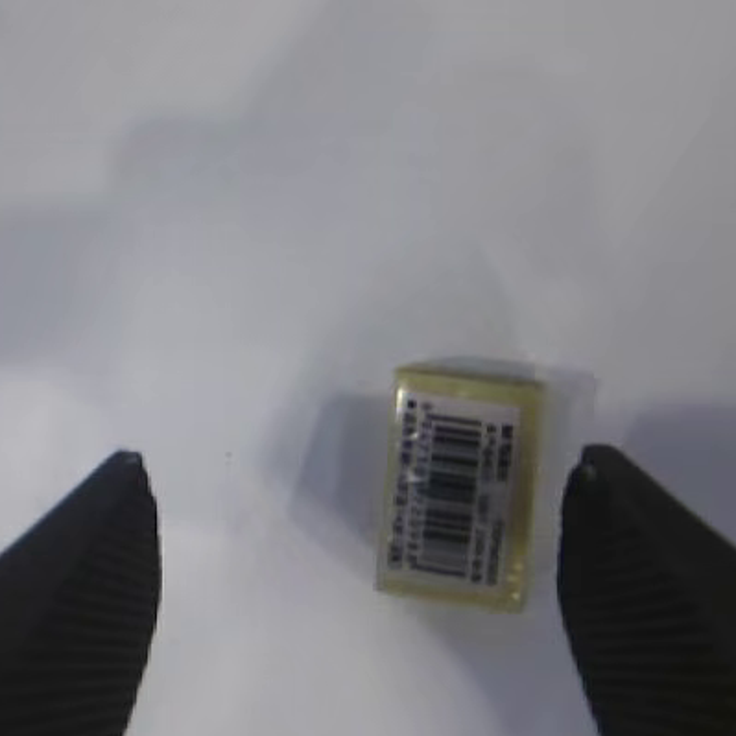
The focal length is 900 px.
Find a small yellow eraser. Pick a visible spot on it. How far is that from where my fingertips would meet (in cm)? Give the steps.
Where the fingertips would meet: at (352, 472), depth ≈ 12.1 cm
Small yellow eraser: at (458, 474), depth ≈ 12.3 cm
Forward = object depth - fingertip depth = 12.3 - 12.1 = 0.2 cm
Right of the fingertips ≈ 1.4 cm
Down from the fingertips ≈ 0.1 cm
Straight-line distance = √(forward² + right² + down²) = √(0.2² + 1.4² + 0.1²) = 1.4 cm
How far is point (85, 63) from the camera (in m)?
0.149
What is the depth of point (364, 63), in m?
0.140
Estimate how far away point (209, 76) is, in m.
0.145
